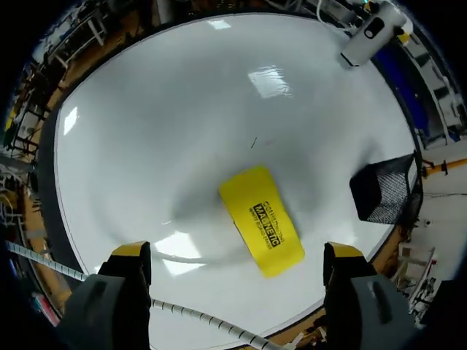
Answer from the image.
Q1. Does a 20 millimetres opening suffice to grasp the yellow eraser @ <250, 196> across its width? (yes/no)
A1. no

